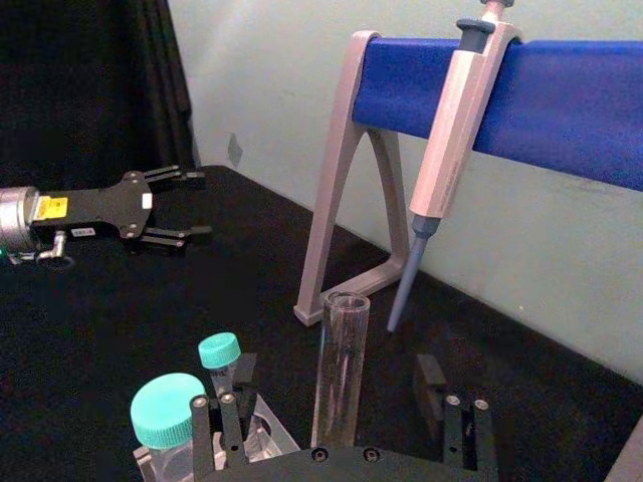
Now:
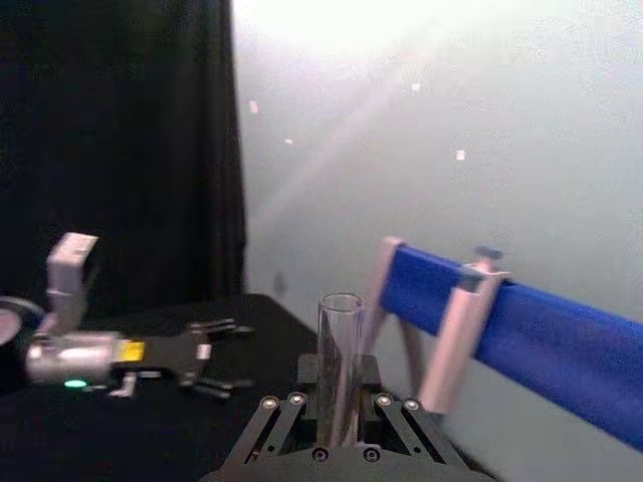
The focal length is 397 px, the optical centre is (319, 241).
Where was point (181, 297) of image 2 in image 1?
hidden
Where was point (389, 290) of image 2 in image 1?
[362, 99]
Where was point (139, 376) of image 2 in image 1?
[69, 235]
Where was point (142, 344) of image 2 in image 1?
[66, 199]
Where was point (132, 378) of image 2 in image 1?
[62, 237]
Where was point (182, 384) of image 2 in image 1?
[124, 236]
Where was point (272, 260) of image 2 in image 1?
[222, 124]
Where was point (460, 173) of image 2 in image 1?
out of view
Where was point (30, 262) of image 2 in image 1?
out of view
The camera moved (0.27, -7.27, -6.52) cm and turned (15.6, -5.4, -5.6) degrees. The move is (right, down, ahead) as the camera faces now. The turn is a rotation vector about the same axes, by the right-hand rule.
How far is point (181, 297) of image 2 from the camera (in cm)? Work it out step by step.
Match in image 1: hidden, so can't triangulate
Estimated depth ≈ 105.0 cm
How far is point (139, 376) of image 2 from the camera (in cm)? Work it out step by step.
Match in image 1: (69, 235)
Lens distortion: small
With the camera's turn undone = (69, 235) rotated by (-15.6, 5.4, 5.6) degrees = (110, 320)
Disparity in y = 320 − 376 = -56 px
Pixels from centre = 320 − 241 = 79 px
Depth = (focal length × move down − pixels from centre × move ahead) / disparity = (397 × (-7.27) − 79 × (-6.52)) / (-56) = (-2886.19 − (-515.08)) / (-56) = -2371.11 / (-56) = 42.3 cm
